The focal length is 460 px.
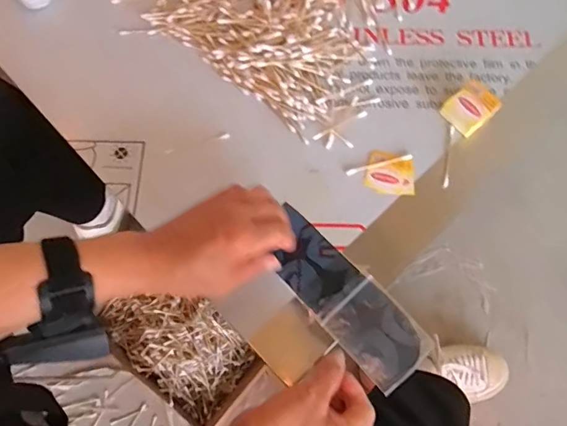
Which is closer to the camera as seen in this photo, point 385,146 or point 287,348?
point 287,348

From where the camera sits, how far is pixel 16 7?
0.55 meters

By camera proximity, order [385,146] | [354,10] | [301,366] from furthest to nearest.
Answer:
[354,10], [385,146], [301,366]

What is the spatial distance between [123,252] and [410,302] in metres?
0.67

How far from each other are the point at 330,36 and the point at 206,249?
0.31 metres

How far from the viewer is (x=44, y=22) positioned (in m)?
0.55

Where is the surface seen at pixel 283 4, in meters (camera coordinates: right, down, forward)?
(0.000, -0.249, 0.546)

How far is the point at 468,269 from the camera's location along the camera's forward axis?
0.91m

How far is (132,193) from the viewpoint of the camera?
472 mm

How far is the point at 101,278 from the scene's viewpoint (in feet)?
1.07

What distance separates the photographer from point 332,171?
0.48 meters

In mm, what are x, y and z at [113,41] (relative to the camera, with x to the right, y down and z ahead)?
(-198, -200, 534)

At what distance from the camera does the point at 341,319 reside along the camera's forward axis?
431 mm

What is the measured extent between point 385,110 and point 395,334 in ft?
0.79

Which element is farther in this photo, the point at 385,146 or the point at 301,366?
the point at 385,146

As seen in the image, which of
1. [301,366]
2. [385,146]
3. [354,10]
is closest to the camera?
[301,366]

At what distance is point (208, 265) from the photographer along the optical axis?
1.158 ft

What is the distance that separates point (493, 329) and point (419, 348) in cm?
54.9

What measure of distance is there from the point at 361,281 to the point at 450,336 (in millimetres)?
502

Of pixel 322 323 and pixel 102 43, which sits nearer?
pixel 322 323

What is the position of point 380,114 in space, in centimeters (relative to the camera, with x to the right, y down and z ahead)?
(10.6, -10.8, 50.4)

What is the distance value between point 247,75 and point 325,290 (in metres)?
0.25

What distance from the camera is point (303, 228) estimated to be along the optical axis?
18.12 inches
